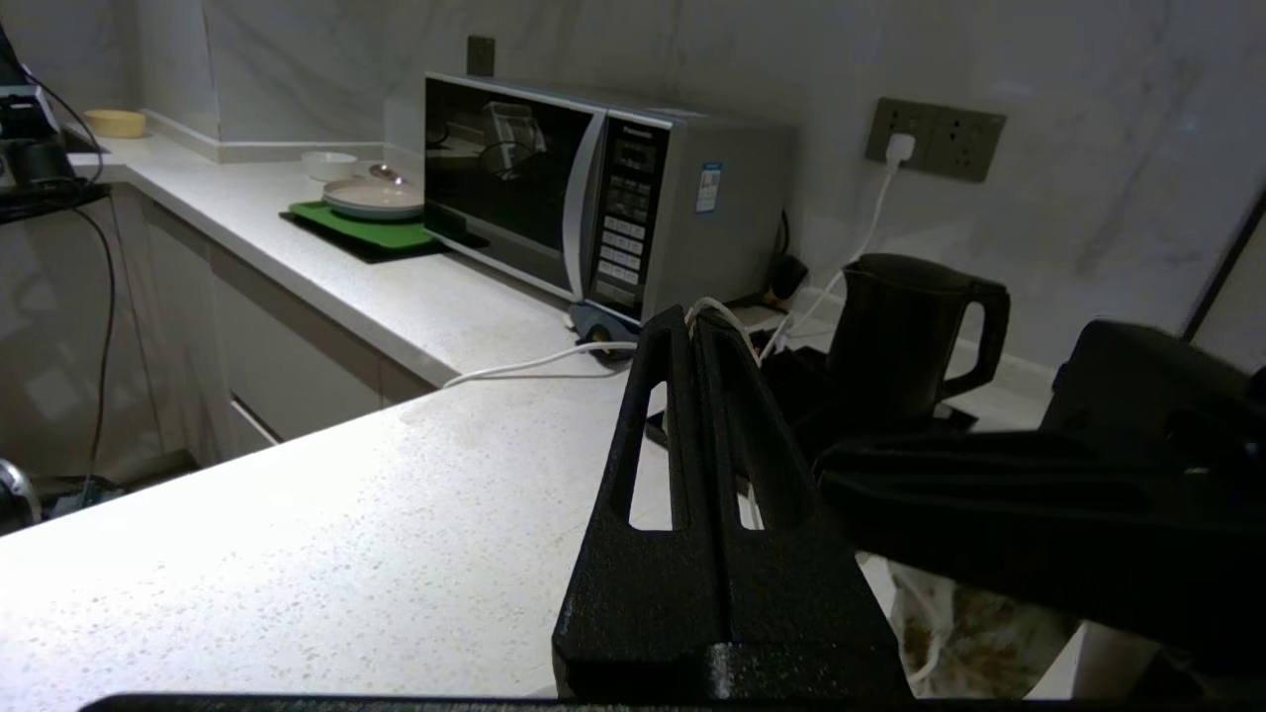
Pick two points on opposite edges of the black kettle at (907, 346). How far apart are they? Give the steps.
Real size ≈ 18.2 cm
Endpoints: (835, 332), (998, 364)
Size in pixels = √((998 − 835)² + (364 − 332)²) = 166 px
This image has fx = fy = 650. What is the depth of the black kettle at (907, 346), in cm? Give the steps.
Distance from the camera = focal length × real size / size in pixels = 650 × 18.2 / 166 = 71.3 cm
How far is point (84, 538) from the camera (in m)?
0.44
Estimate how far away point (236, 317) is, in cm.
120.6
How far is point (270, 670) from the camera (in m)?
0.38
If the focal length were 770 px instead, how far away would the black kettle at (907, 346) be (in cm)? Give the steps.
Distance from the camera = focal length × real size / size in pixels = 770 × 18.2 / 166 = 84.4 cm
